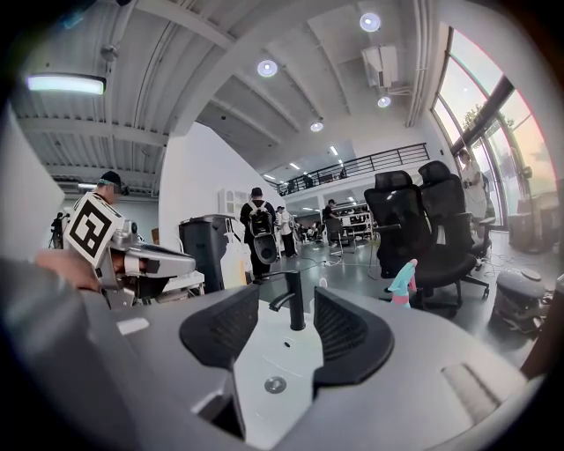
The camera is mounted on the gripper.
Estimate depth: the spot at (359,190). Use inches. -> It's about 209.0 in away.
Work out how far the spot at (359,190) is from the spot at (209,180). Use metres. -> Looks like 5.626 m.
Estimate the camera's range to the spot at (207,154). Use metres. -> 2.644 m, roughly.
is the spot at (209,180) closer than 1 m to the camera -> No
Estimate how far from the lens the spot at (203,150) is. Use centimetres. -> 255.5 cm.
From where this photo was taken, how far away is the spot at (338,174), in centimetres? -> Close to 595.4 cm.
